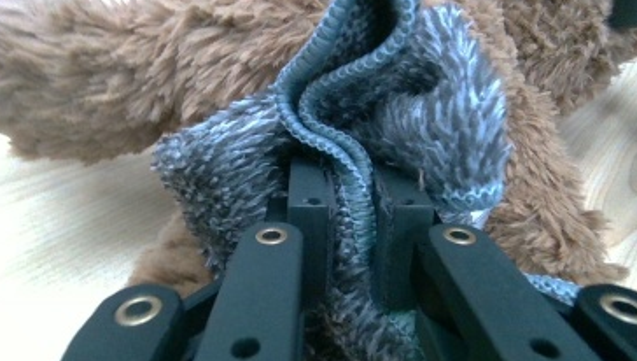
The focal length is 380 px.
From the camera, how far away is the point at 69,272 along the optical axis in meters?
0.162

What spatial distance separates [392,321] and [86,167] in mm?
177

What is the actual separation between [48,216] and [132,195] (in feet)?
0.121

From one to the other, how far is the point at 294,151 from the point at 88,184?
0.136 metres

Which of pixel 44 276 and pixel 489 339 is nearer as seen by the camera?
pixel 489 339

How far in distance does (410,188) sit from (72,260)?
0.154 meters

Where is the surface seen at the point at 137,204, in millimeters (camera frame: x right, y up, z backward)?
(-88, -12, -185)

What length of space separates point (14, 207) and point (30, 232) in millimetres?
16

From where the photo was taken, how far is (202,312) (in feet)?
0.226

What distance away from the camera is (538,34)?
0.621 feet

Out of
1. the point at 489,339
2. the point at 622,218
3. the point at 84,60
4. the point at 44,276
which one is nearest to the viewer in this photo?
the point at 489,339

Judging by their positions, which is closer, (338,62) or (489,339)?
(489,339)

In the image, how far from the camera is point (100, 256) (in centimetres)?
16.8

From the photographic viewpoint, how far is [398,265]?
82mm

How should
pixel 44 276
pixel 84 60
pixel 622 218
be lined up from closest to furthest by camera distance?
pixel 84 60, pixel 44 276, pixel 622 218

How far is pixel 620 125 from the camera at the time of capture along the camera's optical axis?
0.273m

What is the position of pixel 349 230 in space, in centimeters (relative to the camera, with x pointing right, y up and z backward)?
(0.7, -1.2, -9.2)

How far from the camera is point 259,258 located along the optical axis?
0.225ft

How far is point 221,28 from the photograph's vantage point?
0.378ft

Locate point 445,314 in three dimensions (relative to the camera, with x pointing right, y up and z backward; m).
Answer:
(0.024, -0.025, -0.070)

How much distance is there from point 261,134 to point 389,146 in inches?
1.31

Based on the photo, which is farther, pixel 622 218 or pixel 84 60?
pixel 622 218

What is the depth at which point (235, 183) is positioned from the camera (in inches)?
3.92
